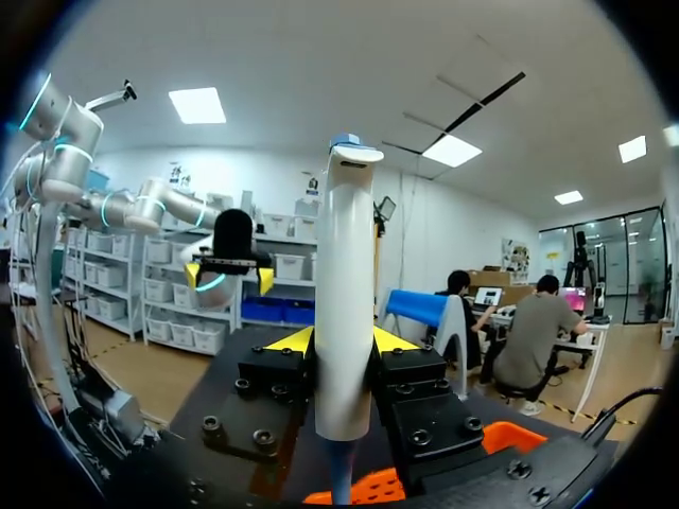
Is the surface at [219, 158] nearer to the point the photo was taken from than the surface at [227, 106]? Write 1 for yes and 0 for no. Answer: 0
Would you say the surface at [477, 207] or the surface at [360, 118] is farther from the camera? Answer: the surface at [477, 207]
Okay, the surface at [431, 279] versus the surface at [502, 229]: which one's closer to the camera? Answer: the surface at [431, 279]
